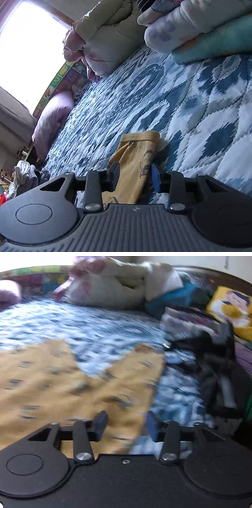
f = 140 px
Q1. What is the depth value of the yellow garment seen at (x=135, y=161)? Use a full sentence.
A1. From where the picture was taken, the yellow garment seen at (x=135, y=161) is about 14.5 cm away.

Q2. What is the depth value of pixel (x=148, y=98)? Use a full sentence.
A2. From where the picture was taken, pixel (x=148, y=98) is about 24.4 cm away.

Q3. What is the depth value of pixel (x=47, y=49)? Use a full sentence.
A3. From where the picture was taken, pixel (x=47, y=49) is about 143.7 cm away.

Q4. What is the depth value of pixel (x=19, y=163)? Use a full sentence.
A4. From where the picture was taken, pixel (x=19, y=163) is about 54.0 cm away.

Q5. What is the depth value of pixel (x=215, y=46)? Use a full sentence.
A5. From where the picture was taken, pixel (x=215, y=46) is about 14.7 cm away.

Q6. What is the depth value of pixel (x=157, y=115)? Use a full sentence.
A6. From where the picture was taken, pixel (x=157, y=115) is about 19.4 cm away.

